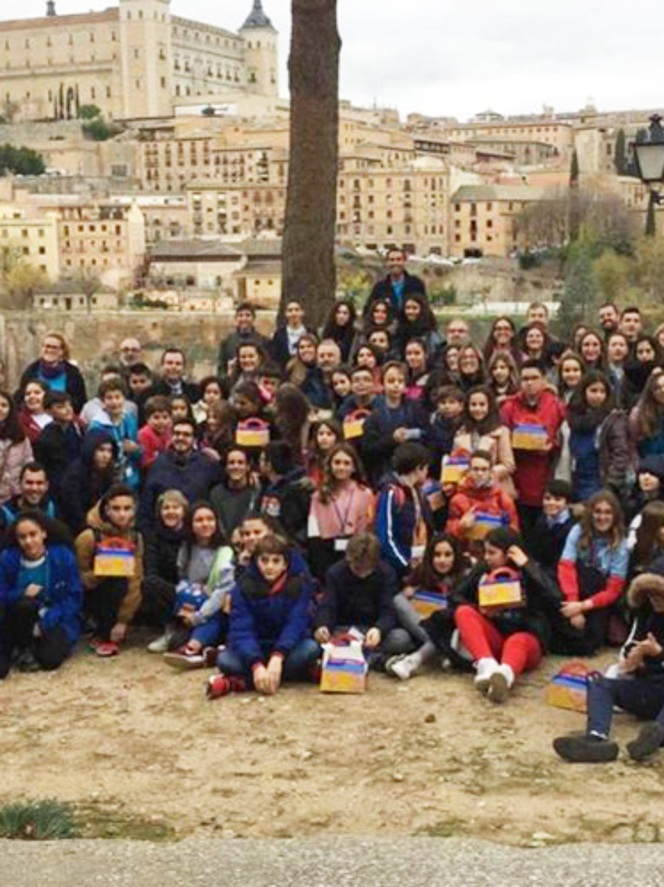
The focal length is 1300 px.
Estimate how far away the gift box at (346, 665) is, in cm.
592.6
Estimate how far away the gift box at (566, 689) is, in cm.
564.8
